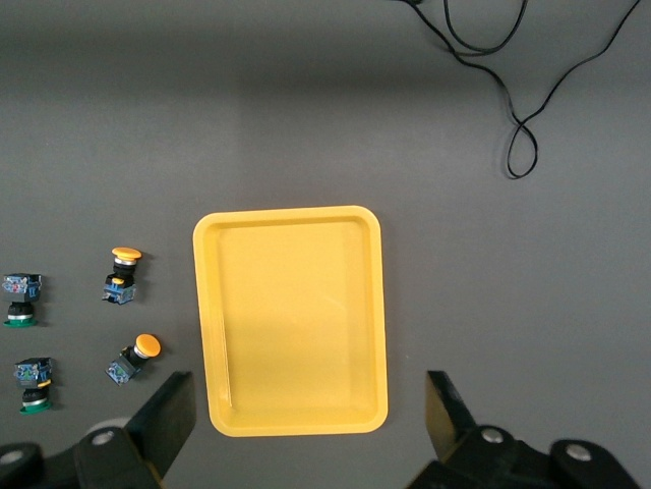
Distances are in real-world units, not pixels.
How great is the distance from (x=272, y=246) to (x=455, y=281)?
0.28m

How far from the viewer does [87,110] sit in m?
0.58

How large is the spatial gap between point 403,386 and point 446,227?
25.0 centimetres

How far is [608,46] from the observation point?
54.7 centimetres

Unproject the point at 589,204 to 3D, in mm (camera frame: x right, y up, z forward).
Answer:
(379, 61, 567)

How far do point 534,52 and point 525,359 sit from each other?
446 mm

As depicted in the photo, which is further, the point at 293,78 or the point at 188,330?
the point at 188,330

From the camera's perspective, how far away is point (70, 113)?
58.3cm

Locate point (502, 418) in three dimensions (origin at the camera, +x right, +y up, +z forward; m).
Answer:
(0.269, -0.265, 0.602)

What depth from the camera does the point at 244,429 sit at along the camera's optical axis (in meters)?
0.59

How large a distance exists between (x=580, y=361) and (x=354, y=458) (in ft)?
1.24

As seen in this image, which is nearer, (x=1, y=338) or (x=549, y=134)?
(x=549, y=134)

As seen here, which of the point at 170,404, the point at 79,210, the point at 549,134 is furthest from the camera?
the point at 79,210

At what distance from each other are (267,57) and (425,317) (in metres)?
0.45

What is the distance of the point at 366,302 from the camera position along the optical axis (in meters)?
0.59

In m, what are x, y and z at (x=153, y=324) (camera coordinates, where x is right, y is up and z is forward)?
(-0.273, -0.122, 0.609)

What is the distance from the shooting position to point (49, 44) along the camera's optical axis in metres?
0.57

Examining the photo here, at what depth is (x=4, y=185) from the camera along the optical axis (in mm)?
597

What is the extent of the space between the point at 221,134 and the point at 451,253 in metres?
0.38

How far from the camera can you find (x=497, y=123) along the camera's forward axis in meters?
0.56

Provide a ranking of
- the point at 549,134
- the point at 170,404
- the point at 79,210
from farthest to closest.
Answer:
the point at 79,210 > the point at 549,134 > the point at 170,404

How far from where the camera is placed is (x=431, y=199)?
1.885 feet
